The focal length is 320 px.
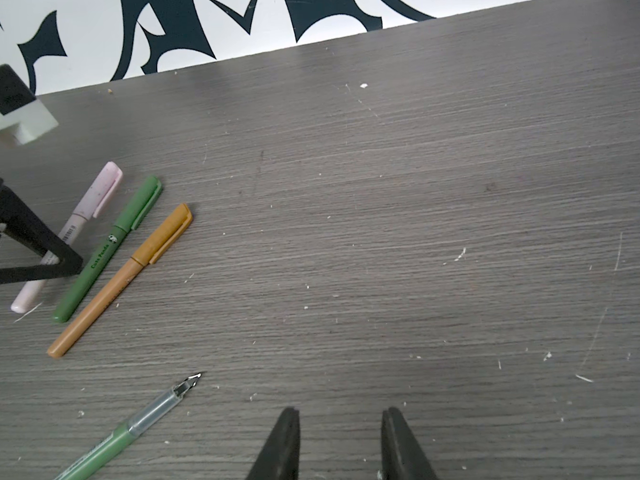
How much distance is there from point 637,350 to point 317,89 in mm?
339

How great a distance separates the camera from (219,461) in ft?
0.604

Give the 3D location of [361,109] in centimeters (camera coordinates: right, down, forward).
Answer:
(4.3, -12.3, 32.1)

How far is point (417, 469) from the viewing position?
0.067 metres

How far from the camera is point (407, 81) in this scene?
0.329 metres

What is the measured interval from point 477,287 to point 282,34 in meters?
0.418

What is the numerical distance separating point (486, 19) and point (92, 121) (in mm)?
501

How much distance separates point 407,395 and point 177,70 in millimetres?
481

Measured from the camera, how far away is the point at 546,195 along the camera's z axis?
0.219 metres

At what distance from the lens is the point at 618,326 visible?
0.166 m

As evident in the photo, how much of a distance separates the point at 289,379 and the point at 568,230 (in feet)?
0.666

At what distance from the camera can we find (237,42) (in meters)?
0.466

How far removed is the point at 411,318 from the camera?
198 millimetres

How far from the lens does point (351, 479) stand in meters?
0.163

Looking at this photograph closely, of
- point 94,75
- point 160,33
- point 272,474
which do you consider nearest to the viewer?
point 272,474

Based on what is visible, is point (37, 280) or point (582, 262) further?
point (37, 280)

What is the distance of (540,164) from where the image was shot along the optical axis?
0.235 metres

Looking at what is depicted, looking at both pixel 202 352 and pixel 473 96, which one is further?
pixel 473 96

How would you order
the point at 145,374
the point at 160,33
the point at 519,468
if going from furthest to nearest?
1. the point at 160,33
2. the point at 145,374
3. the point at 519,468

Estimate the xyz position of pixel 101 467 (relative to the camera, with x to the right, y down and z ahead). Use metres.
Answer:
(-0.128, 0.127, 0.200)

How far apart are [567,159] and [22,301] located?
0.439 metres

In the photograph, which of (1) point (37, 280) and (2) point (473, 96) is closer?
(1) point (37, 280)

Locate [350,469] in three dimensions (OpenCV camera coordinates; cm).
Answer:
(1.6, 11.1, 16.5)
